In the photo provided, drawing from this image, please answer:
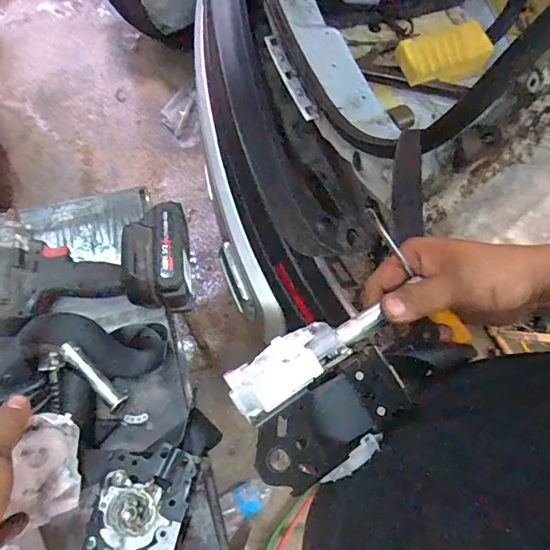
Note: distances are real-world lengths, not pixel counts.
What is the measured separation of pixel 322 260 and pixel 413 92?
506 mm

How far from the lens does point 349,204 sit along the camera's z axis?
3.389 feet

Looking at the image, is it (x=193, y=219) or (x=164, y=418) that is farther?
(x=193, y=219)

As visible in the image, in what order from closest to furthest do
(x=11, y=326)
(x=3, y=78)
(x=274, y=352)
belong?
1. (x=274, y=352)
2. (x=11, y=326)
3. (x=3, y=78)

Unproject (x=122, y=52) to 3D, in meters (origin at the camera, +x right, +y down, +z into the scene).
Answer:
(-0.595, -0.868, 1.818)

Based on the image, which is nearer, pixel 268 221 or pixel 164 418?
pixel 164 418

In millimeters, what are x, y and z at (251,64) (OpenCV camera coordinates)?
(-57, -499, 1103)

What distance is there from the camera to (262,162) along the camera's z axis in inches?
42.81

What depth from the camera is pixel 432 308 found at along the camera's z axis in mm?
347

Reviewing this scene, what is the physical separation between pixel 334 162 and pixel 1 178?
1.208 m

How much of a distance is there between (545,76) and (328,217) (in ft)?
1.683

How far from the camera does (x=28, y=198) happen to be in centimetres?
162.6

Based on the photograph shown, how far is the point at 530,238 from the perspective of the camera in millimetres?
692

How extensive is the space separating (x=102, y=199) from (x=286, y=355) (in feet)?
1.253

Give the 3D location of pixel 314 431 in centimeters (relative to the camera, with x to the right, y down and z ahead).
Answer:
(2.9, 11.3, 33.6)

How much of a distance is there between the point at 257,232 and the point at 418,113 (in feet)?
1.631

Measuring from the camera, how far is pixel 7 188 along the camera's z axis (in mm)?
1612

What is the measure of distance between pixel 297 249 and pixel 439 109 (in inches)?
20.11

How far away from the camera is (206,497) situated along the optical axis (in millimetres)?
480

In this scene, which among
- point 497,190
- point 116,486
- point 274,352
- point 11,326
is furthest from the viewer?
point 497,190

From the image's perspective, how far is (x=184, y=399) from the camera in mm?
514

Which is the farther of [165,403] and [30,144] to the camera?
[30,144]

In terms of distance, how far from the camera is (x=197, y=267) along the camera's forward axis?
152.7 cm
